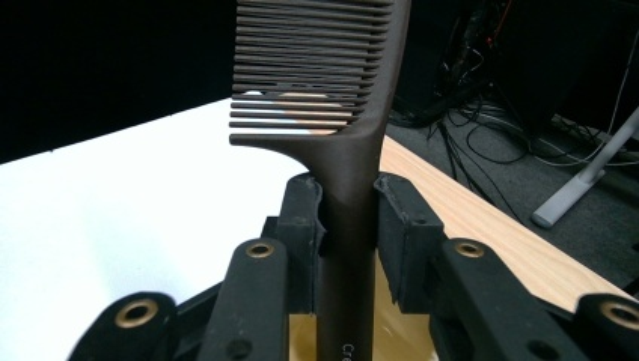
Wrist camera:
Figure out whether the dark comb @ (324, 81) or the point at (614, 215) is nearer the camera.
The dark comb @ (324, 81) is closer to the camera.
depth of the point at (556, 276)
I need it in inches.
It's roughly 11.4 inches from the lens.
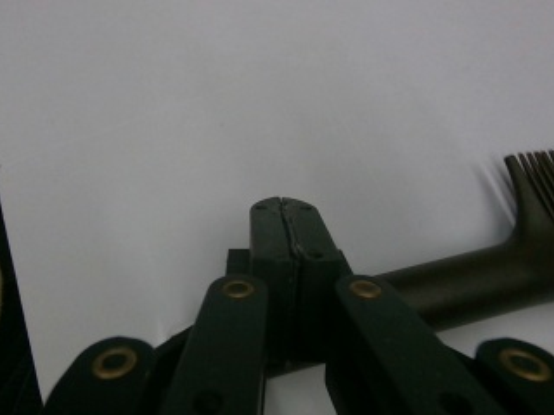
Figure out whether the point at (154, 92) or the handle @ (470, 286) is nearer the camera.
The handle @ (470, 286) is closer to the camera.
depth of the point at (437, 106)
I need it in inches.
It's roughly 5.6 inches from the lens.
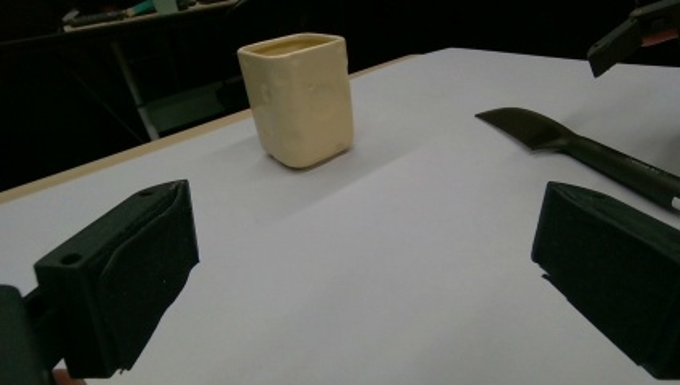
Figure out whether the comb @ (578, 148) or the point at (459, 344) is nearer the camera.
The point at (459, 344) is closer to the camera.
depth of the point at (640, 334)
I need it in inches.
It's roughly 2.6 inches from the lens.
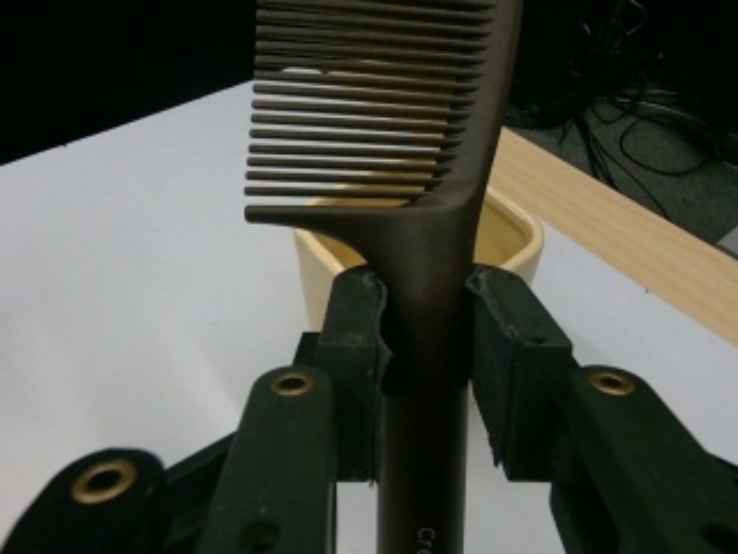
Figure out whether the comb @ (420, 174) or the cup @ (506, 236) is nearer the camera.
The comb is closer to the camera.
depth of the point at (319, 151)
I need it in inches.
It's roughly 3.6 inches from the lens.
